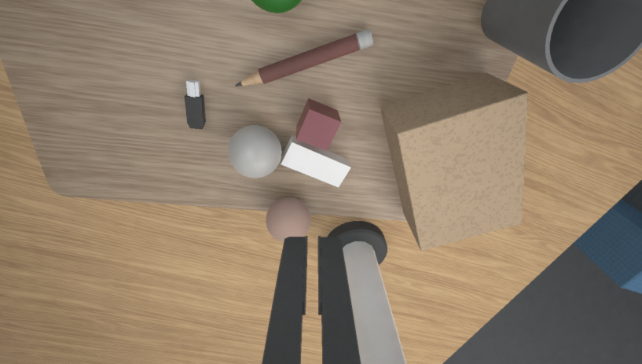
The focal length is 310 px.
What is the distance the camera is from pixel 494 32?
0.290m

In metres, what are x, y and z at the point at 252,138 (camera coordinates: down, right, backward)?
(-0.043, -0.068, -0.315)

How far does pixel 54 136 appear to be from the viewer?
1.140 feet

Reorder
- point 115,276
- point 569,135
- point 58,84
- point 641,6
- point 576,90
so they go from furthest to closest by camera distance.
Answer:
1. point 115,276
2. point 569,135
3. point 576,90
4. point 58,84
5. point 641,6

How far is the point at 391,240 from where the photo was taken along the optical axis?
1.531 feet

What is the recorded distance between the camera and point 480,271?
51.7cm

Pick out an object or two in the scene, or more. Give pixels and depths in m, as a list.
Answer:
- ball [254,151]: 0.314 m
- box [459,158]: 0.310 m
- cube [317,124]: 0.322 m
- marker [310,58]: 0.306 m
- cup [577,33]: 0.265 m
- plug [195,105]: 0.328 m

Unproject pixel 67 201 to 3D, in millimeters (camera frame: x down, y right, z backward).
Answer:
(25, -318, -394)

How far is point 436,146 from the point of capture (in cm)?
30.1

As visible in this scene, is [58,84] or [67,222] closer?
[58,84]

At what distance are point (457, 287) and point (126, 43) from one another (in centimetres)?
57.5

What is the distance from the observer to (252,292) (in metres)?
0.509

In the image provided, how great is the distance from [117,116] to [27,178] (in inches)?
5.85

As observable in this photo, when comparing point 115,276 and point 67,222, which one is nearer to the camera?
point 67,222

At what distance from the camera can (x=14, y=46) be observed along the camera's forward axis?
29.9 cm

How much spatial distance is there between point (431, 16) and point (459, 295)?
456mm

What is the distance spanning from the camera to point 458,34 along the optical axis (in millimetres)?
318

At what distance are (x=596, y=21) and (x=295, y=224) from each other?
1.083 ft
